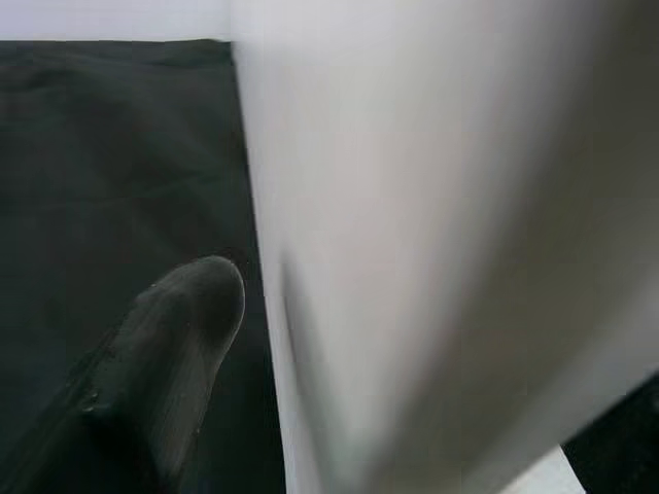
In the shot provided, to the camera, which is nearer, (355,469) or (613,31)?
(613,31)

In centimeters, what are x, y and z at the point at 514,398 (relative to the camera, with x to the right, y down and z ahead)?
(3.1, 2.6, 7.0)

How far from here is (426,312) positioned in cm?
7.2

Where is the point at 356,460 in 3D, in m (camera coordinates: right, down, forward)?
(0.005, 0.041, 0.081)

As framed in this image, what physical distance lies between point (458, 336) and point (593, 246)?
2.5 centimetres

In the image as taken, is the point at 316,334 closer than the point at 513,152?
No

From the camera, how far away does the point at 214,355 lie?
0.265ft

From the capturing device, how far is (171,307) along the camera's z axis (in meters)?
0.067

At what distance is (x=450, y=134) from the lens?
0.062 metres

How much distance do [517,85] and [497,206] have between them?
16mm

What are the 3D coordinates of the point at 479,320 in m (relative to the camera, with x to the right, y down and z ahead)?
(0.023, 0.011, 0.066)

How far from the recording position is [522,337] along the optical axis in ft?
0.208

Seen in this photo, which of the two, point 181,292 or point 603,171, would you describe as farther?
point 181,292

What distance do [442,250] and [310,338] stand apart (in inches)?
1.72

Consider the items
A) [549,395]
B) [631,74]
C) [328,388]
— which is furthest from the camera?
[328,388]

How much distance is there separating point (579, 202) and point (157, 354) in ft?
0.200

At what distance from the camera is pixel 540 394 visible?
69mm

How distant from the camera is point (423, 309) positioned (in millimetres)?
72

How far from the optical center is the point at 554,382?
0.216 feet

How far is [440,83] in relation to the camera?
0.204ft

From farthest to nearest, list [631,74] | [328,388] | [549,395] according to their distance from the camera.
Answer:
[328,388]
[549,395]
[631,74]
